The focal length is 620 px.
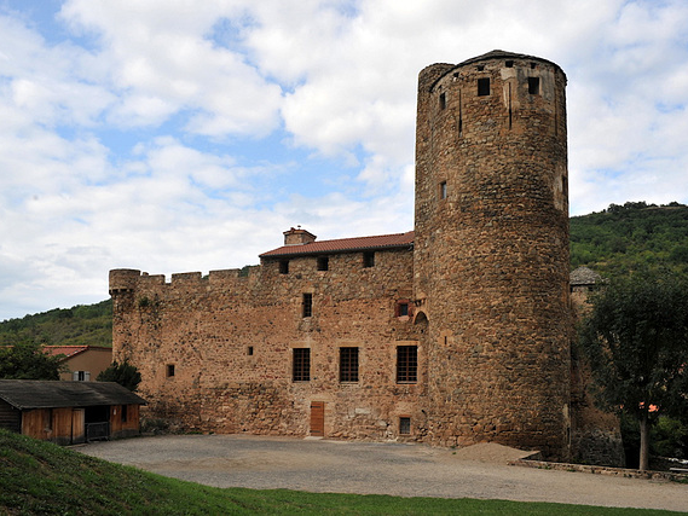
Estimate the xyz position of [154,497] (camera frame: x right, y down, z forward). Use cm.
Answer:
(-279, 352, 916)

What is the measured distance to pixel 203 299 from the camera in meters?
29.6

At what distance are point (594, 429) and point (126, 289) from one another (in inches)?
880

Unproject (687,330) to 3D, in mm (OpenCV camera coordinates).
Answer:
(9379, 1982, 17022)

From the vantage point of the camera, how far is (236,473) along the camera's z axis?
15.8m

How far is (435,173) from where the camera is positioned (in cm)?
2332

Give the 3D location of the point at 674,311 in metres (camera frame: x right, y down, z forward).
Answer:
(8.99, 1.45, 16.98)

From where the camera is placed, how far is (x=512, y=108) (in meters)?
21.5

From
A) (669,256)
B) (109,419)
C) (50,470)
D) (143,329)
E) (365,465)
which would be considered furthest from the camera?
(669,256)

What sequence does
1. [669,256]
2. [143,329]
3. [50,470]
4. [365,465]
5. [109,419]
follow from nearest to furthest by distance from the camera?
[50,470] → [365,465] → [109,419] → [143,329] → [669,256]

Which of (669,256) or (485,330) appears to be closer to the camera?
(485,330)

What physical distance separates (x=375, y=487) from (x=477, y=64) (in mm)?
15052

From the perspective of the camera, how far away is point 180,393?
29210 mm

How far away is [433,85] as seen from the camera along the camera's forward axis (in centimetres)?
2412

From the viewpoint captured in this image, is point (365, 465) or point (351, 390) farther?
point (351, 390)

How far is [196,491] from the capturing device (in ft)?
34.6

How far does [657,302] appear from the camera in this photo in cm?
1707

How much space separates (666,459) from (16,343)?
95.4 ft

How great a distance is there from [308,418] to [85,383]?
30.5 feet

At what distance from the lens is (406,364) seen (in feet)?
81.9

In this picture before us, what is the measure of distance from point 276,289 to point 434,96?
10884 millimetres

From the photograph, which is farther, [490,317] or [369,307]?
[369,307]

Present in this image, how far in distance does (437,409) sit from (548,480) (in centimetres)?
670
